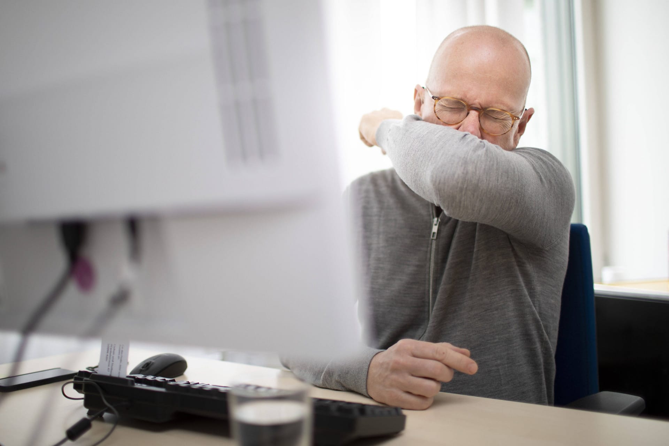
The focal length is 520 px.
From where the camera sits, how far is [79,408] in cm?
71

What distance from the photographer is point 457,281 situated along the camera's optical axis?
1.07 meters

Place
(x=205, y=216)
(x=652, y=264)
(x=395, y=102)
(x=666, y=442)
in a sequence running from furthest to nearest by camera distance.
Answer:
(x=652, y=264) → (x=395, y=102) → (x=666, y=442) → (x=205, y=216)

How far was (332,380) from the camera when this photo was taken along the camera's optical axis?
0.79m

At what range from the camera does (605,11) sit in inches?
109

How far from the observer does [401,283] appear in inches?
43.6

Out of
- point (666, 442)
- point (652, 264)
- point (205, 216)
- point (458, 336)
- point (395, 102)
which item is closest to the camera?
point (205, 216)

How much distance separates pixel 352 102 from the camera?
1.89 m

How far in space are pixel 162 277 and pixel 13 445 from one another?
414 mm

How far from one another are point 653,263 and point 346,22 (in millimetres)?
1963

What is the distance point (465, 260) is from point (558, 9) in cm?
235

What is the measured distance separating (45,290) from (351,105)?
1.63 meters

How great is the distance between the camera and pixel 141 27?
302mm

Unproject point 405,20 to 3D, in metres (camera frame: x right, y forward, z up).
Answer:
(0.29, 2.11, 0.83)

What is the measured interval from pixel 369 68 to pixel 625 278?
6.01ft

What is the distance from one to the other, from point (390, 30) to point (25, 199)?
195 centimetres

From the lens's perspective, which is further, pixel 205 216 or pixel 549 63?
pixel 549 63

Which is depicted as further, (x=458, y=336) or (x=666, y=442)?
(x=458, y=336)

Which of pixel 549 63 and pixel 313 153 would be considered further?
pixel 549 63

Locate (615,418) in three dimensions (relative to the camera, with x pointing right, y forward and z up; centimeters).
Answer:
(33, 61, -23)

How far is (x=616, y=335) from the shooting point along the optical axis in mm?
1338

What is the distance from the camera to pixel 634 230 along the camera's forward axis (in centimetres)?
269

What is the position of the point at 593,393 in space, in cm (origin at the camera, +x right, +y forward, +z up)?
(50, 98, -33)
